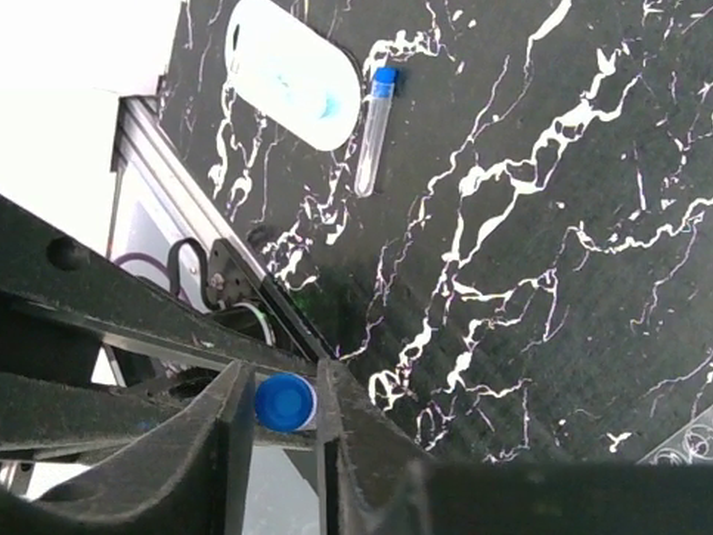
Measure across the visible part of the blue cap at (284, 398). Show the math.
Physical size ~ 1.3 cm
Edges: (284, 374), (284, 430)
Apparent size = 430 - 374 = 56 px
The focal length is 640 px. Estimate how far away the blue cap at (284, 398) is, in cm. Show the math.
Distance from the camera = focal length * physical size / apparent size = 640 * 1.3 / 56 = 14.9 cm
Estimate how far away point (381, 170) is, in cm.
42.3
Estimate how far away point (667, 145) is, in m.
0.28
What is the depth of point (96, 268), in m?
0.16
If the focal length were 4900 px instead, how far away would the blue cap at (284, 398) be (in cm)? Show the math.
Distance from the camera = focal length * physical size / apparent size = 4900 * 1.3 / 56 = 113.8 cm
